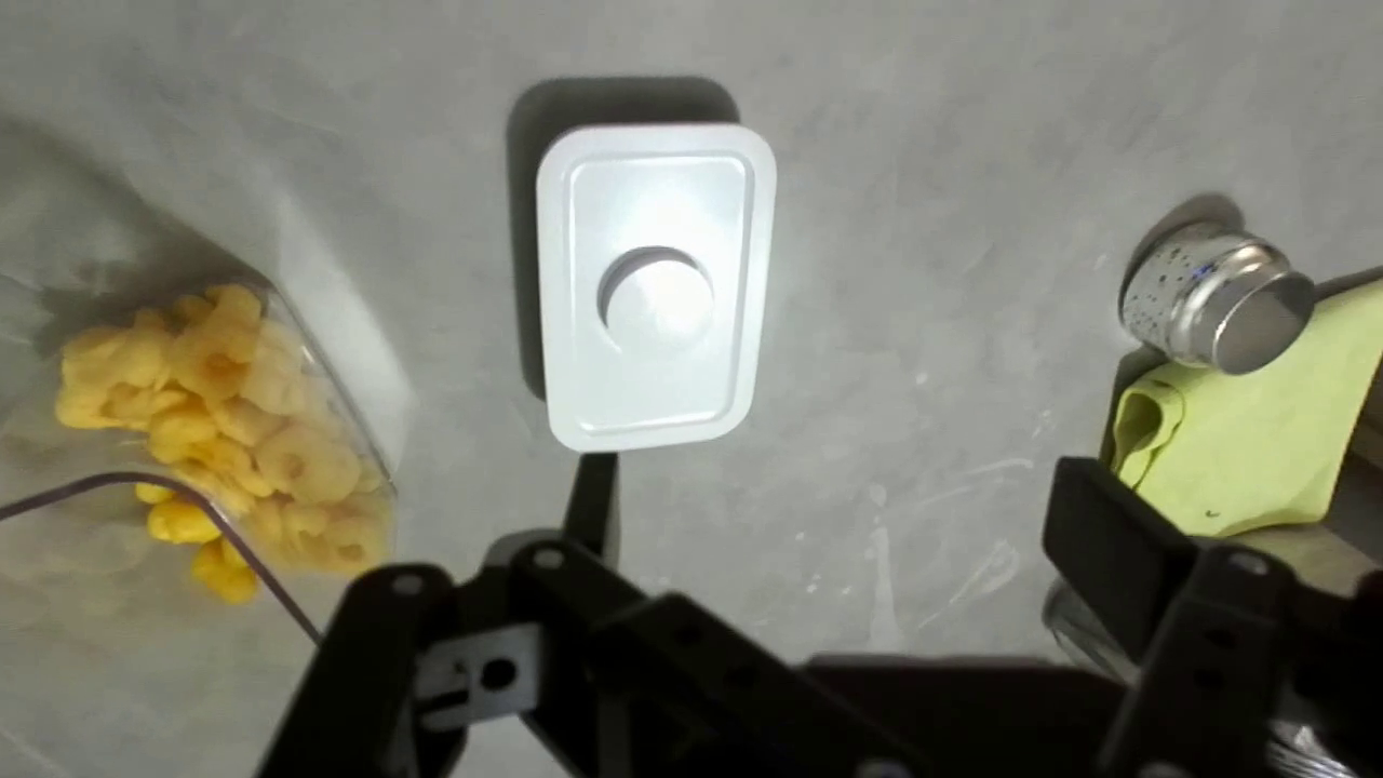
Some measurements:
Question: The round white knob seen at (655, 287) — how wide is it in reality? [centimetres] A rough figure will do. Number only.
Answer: 5

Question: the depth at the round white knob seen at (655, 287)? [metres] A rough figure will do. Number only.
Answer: 0.35

